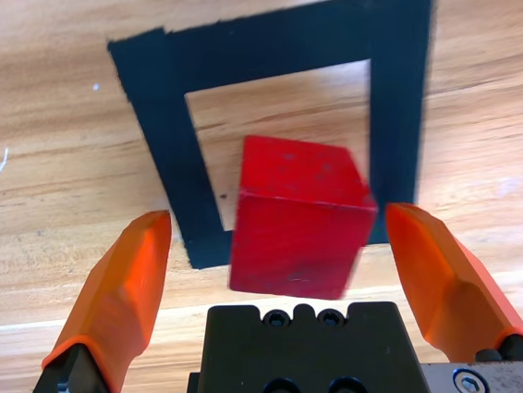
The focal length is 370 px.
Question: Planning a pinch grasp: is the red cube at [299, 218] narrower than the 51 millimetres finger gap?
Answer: yep

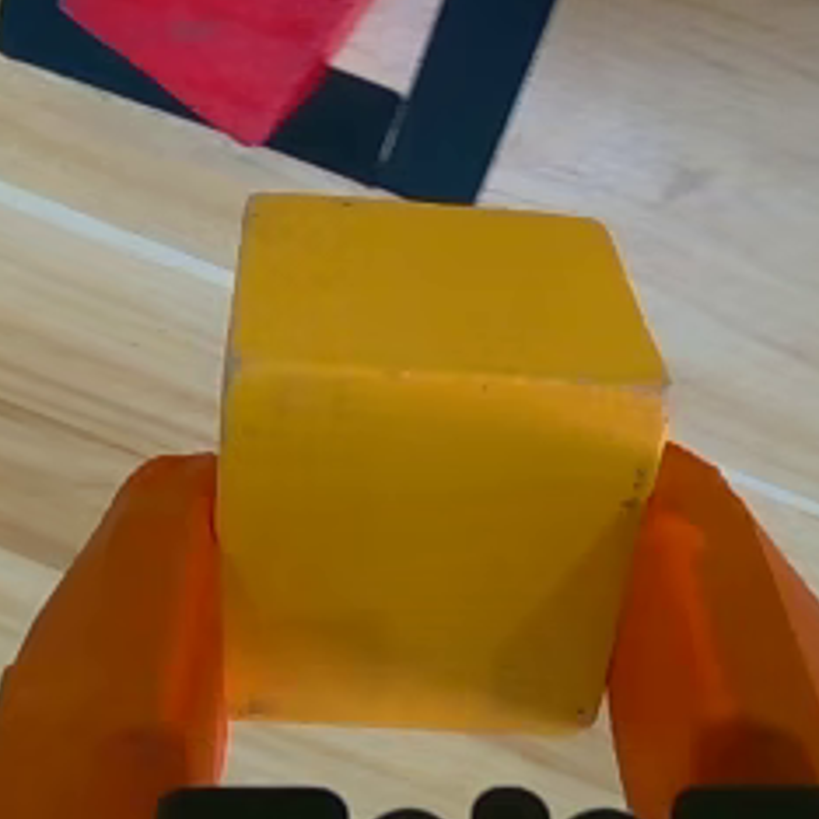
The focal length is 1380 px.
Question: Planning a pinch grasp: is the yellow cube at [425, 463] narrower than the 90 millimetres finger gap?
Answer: yep

